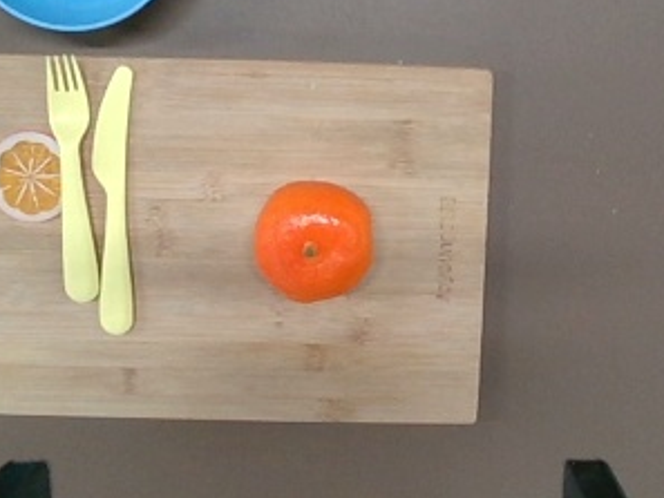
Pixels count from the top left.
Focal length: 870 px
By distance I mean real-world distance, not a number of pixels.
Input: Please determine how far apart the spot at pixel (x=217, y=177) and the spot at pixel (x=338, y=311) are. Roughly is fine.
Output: Around 5in.
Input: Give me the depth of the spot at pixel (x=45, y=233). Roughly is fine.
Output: 22in, roughly.
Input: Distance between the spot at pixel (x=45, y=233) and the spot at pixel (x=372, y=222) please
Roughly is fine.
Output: Just about 8in.
